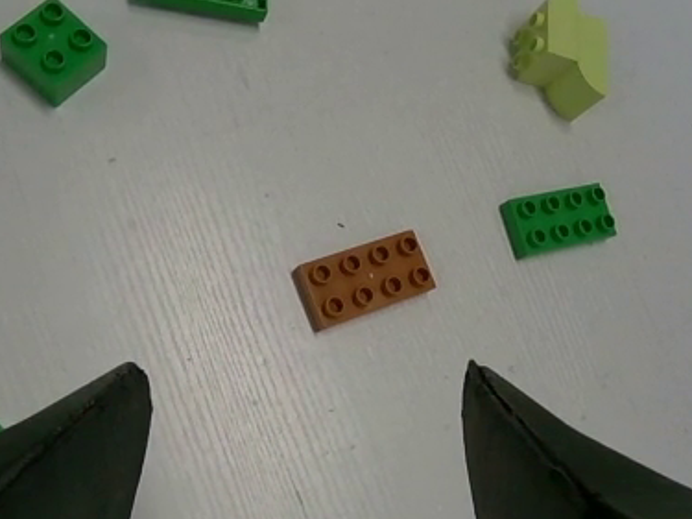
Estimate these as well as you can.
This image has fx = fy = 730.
Question: Which side of the orange lego located at (347, 283), right or left in the camera view, faces away from the dark green brick located at (52, 50)?
Answer: Right

Question: Cropping away the half of the image without the dark green brick located at (52, 50), which half would be kept, right or left?
Answer: Left

Question: Trimming the image upward from its lower edge, which of the dark green brick located at (52, 50) or the orange lego located at (347, 283) is the first to be trimmed off?
Answer: The orange lego

